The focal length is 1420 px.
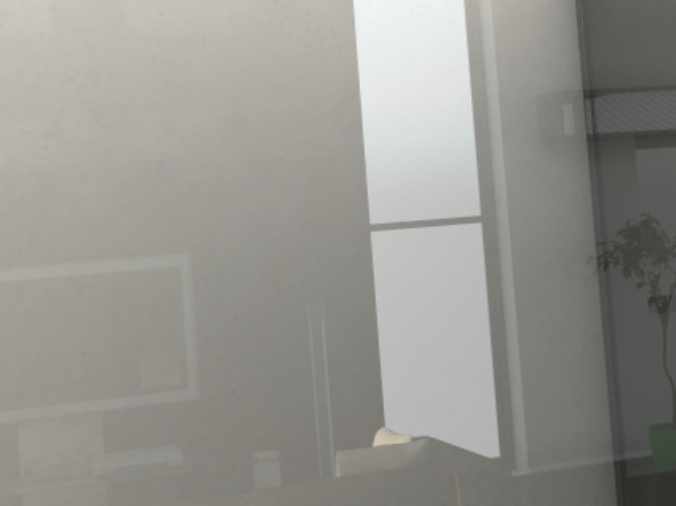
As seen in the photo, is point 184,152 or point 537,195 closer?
point 184,152

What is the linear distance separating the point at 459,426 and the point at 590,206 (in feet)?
2.42

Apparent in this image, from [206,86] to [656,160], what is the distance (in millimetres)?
1347

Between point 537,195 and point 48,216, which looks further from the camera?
point 537,195

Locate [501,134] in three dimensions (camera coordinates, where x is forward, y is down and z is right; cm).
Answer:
(399, -34, 46)

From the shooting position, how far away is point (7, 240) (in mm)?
3637

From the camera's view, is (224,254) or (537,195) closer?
(224,254)

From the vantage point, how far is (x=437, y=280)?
3.94 m

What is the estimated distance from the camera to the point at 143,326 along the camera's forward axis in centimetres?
373

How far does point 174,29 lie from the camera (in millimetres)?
3746

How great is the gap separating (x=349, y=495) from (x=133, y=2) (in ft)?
4.69

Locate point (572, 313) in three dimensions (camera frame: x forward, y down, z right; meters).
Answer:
(4.05, 0.17, 0.67)

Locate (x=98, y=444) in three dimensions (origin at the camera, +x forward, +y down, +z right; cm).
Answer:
(370, 48, -60)

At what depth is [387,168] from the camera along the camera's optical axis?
12.8 feet

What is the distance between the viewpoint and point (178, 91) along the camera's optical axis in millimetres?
3750

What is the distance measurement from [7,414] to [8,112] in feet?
2.47

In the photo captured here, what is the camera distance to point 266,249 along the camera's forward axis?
3.81 m

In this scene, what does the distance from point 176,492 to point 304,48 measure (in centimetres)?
121

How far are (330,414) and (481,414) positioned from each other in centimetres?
44

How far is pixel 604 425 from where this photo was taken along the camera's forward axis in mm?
4083

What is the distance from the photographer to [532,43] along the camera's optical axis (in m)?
4.02
